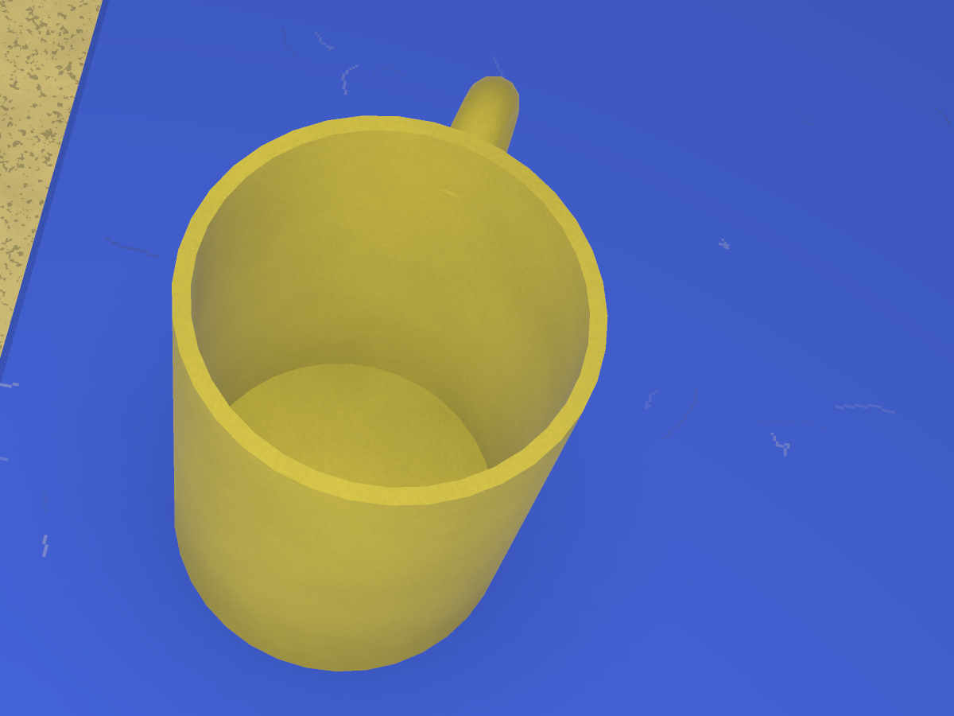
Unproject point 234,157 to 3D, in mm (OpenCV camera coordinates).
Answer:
(-57, -47, 390)

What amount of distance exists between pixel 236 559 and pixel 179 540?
0.044m

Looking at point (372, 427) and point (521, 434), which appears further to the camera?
point (372, 427)

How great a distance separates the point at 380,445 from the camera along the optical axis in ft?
1.182

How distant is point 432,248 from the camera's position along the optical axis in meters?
0.317

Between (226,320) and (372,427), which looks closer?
(226,320)

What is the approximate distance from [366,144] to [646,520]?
122 mm

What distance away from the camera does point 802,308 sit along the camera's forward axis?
39.7 centimetres

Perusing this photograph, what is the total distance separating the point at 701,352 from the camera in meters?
0.388

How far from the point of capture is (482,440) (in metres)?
0.359

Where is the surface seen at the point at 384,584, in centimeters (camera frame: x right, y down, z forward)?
(-1.6, 4.0, 29.0)

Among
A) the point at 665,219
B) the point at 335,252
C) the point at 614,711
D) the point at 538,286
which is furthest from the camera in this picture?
the point at 665,219

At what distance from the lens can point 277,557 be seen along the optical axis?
0.942ft

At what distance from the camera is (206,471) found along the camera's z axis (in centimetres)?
28.0

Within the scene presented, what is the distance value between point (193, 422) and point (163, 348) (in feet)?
0.328

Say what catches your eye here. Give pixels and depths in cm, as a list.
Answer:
- mug (374, 373): 36.7 cm

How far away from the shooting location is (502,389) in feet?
1.103

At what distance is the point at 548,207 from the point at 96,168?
14.4 cm
